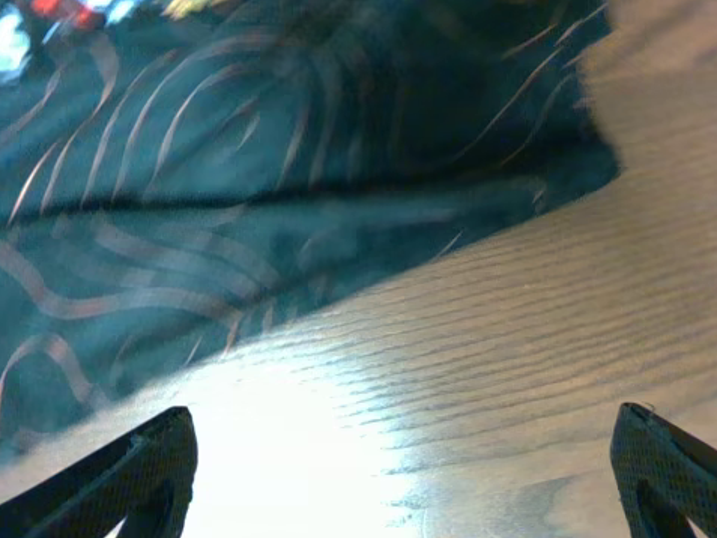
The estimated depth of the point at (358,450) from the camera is 22 cm.
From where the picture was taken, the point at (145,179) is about 22 cm away.
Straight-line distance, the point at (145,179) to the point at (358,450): 15 cm.
